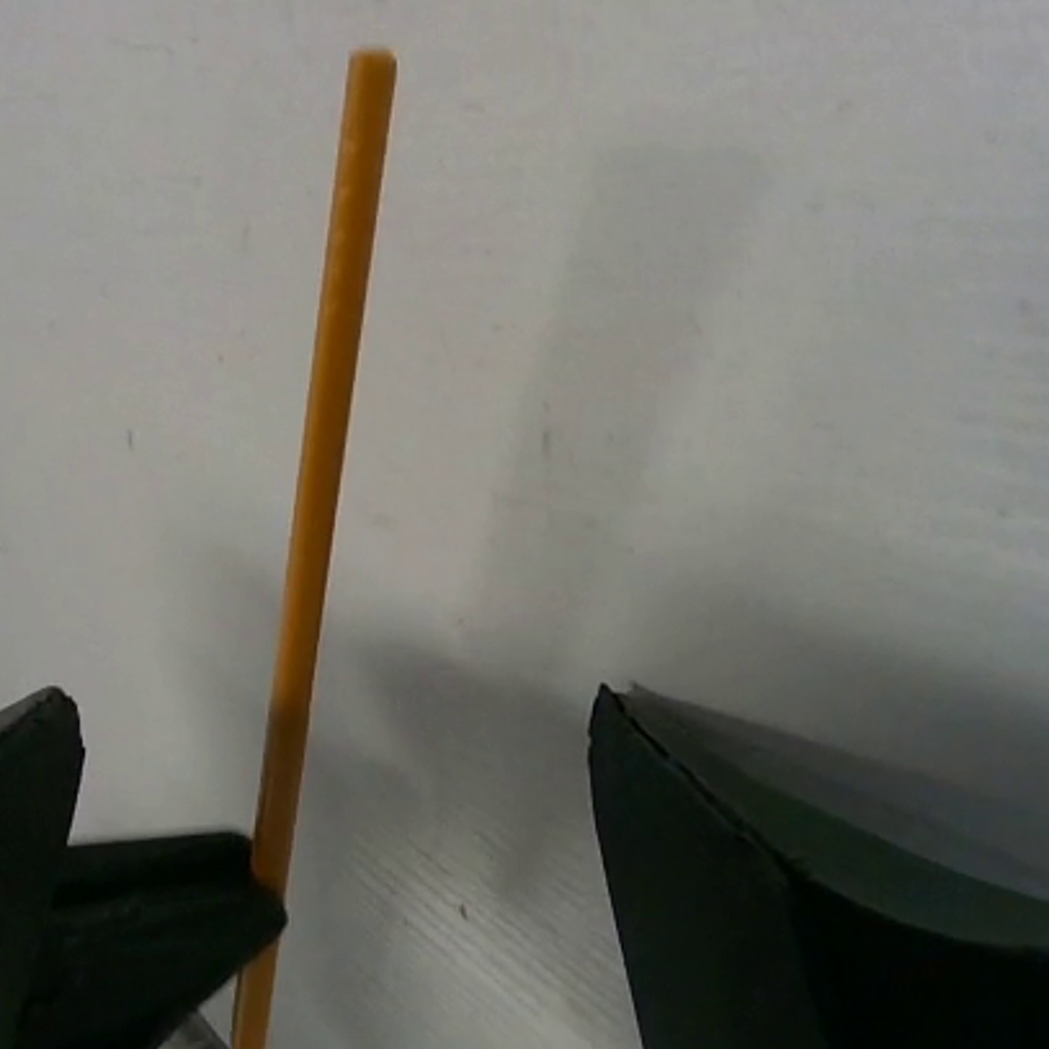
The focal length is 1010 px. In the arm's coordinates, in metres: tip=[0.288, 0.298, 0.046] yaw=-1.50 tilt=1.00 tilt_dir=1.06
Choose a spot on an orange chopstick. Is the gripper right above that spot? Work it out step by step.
Orange chopstick: pixel (259, 985)
Where the gripper would land: (498, 656)
Offset right in the picture ≈ -0.014 m
Offset up in the picture ≈ -0.060 m
Picture right, in the arm's axes = (cos(yaw), sin(yaw)) = (cos(-1.50), sin(-1.50)) = (0.071, -0.997)
Picture up, in the arm's axes = (-sin(yaw), cos(yaw)) = (0.997, 0.071)
Move = offset right × picture right + offset up × picture up = -0.014 × (0.071, -0.997) + (-0.060) × (0.997, 0.071) = (-0.061, 0.010) m
Target = tip + move = (0.288, 0.298) + (-0.061, 0.010) = (0.227, 0.308) m
Length of the move = √((-0.061)² + 0.010²) = 0.062 m
Lined up (within 0.02 m)? 0.062 ≥ 0.02, so no
